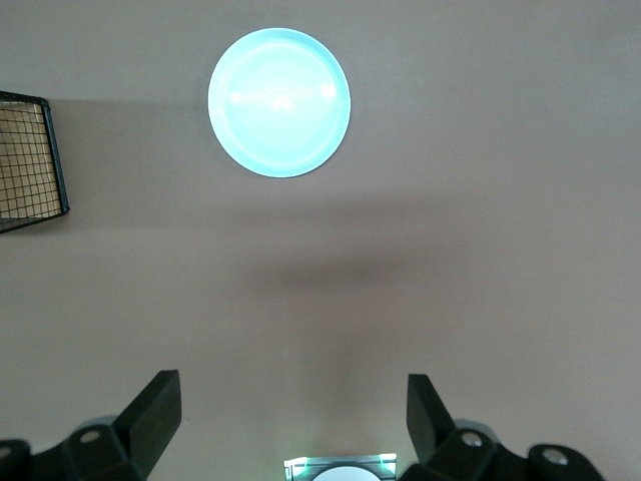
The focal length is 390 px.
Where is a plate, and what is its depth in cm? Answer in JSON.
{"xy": [278, 90], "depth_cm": 51.1}
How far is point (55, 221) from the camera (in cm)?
56.0
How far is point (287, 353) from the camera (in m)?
0.618
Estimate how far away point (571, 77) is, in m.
0.509
